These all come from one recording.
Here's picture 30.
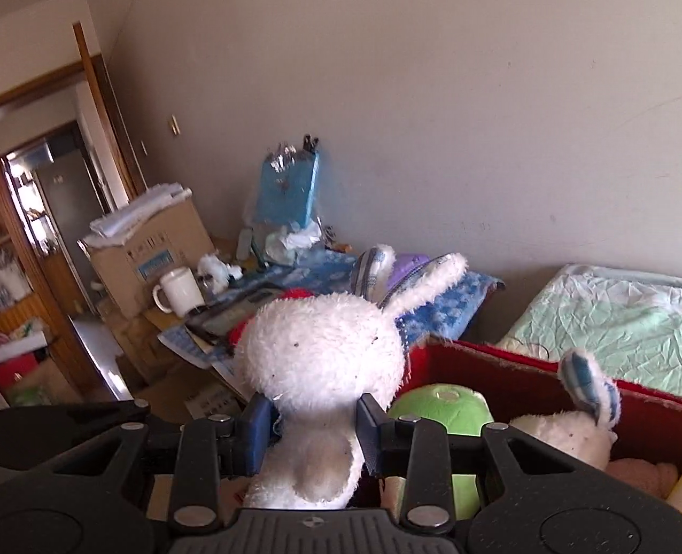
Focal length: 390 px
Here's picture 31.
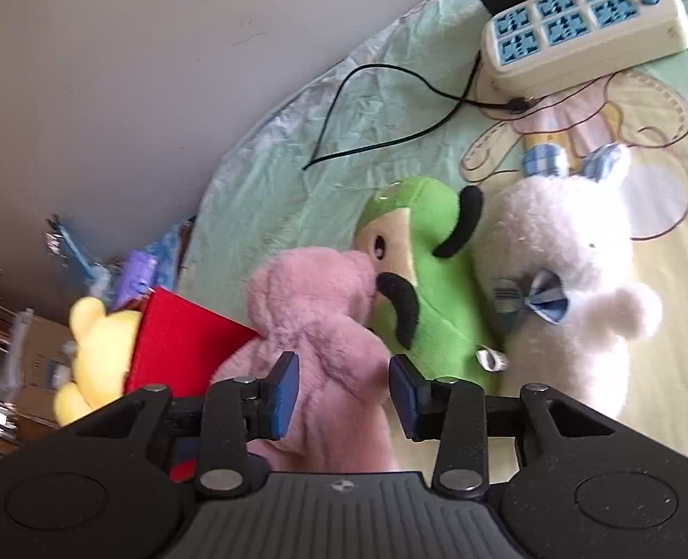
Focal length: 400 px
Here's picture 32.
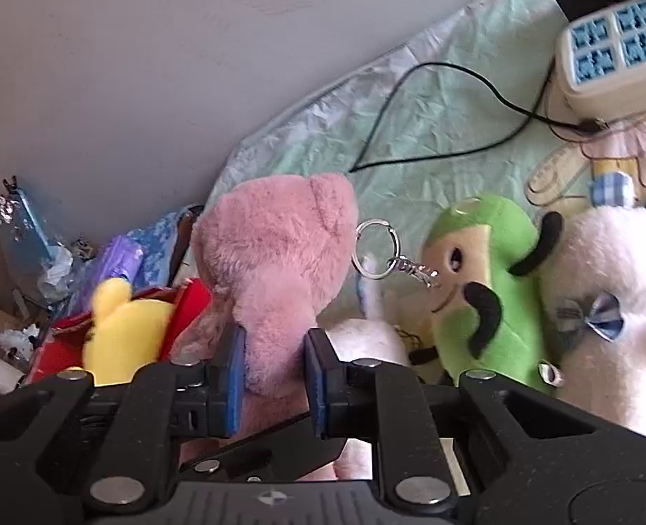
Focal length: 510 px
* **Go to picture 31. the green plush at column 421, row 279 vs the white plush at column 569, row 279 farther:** the green plush
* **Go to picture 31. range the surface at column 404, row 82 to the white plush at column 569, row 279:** 0.315 m
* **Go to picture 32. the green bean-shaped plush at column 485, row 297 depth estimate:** 0.233 m
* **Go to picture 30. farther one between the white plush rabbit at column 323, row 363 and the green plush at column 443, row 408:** the green plush
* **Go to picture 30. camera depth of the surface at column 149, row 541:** 0.043 m
